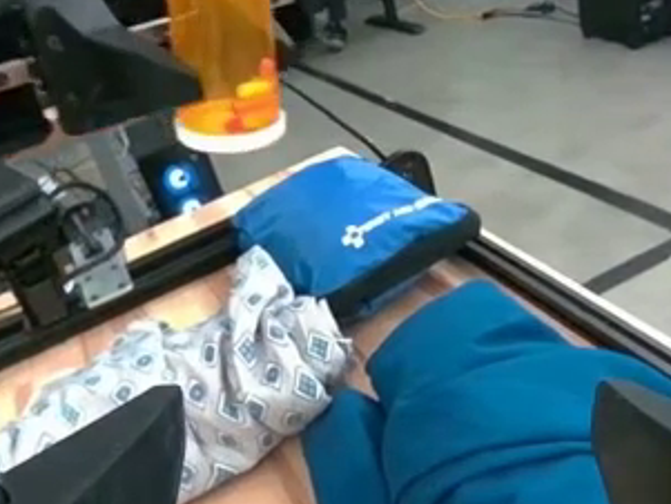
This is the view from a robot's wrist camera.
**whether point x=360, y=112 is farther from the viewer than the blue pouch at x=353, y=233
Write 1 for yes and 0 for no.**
1

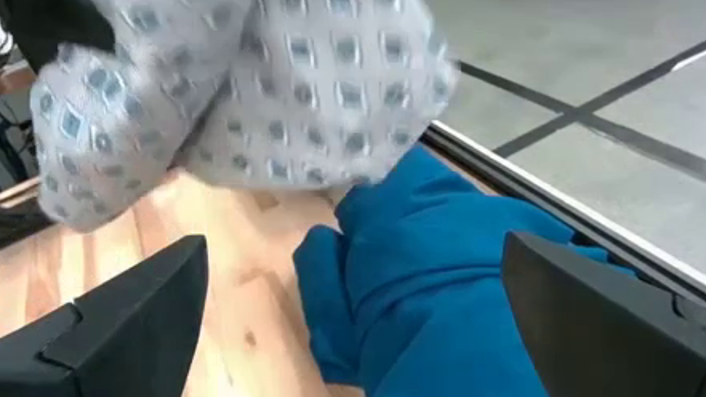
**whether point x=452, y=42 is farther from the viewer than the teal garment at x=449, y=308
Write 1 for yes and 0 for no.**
1

